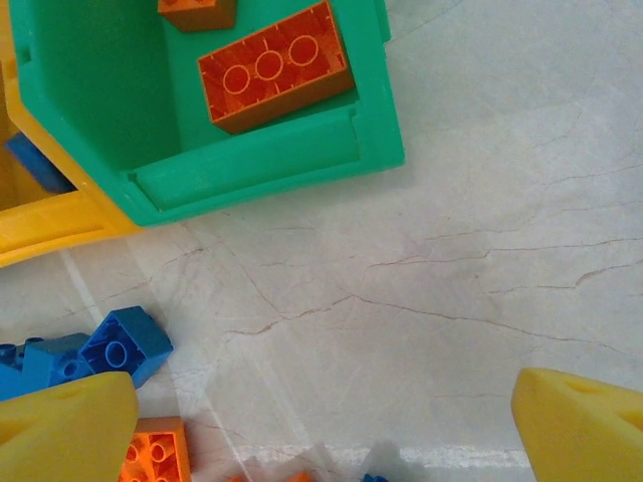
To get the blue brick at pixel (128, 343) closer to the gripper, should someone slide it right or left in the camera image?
Right.
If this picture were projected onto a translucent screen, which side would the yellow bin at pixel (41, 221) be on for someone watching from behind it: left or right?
Right.
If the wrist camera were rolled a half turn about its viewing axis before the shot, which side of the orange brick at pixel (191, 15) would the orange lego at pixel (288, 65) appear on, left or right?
Left.
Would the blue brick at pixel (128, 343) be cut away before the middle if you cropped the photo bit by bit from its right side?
No.
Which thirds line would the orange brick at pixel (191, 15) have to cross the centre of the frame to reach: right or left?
Right.
